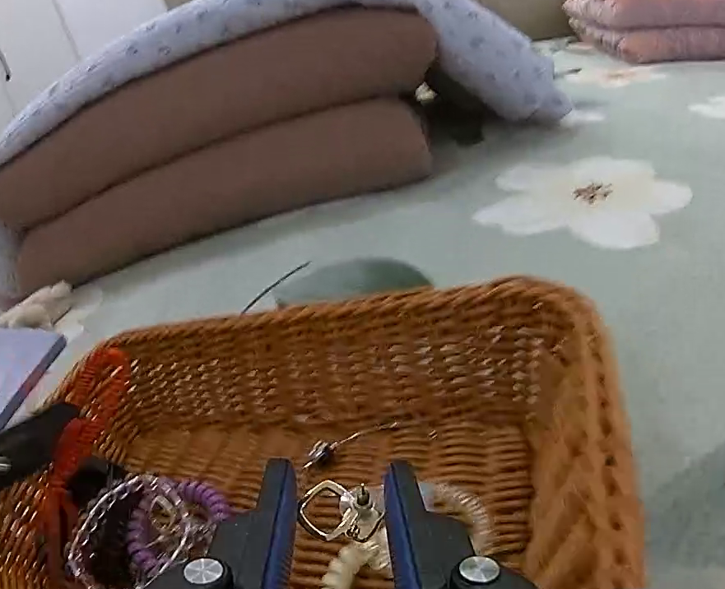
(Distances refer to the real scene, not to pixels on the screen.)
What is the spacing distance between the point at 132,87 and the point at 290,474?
1.878 feet

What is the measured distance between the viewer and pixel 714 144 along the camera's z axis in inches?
17.37

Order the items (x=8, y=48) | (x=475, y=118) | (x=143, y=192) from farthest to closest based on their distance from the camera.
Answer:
1. (x=8, y=48)
2. (x=475, y=118)
3. (x=143, y=192)

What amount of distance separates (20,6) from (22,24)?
86 mm

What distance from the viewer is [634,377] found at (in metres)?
0.23

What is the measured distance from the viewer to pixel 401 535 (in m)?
0.09

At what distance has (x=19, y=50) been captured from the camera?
4.474 feet

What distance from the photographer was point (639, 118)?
0.56m

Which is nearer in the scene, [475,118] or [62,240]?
[62,240]

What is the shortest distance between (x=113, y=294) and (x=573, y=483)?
0.55 meters

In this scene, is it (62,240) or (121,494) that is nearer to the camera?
(121,494)

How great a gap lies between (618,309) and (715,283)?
0.07 meters

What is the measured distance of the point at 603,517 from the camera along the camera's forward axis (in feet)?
0.36

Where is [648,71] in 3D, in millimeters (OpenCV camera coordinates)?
(550, -441, 795)

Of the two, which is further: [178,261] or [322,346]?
[178,261]

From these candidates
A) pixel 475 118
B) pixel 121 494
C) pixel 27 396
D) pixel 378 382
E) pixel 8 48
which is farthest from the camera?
pixel 8 48

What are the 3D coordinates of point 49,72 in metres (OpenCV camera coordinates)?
(-1.159, -0.879, 1.519)

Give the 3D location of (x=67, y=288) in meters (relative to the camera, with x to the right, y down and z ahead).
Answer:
(-0.371, -0.016, 0.561)

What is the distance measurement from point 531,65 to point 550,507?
532 mm

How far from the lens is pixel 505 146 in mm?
580

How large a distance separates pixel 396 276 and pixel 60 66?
1913 mm

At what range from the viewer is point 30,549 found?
0.20m

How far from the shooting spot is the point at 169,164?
568 millimetres
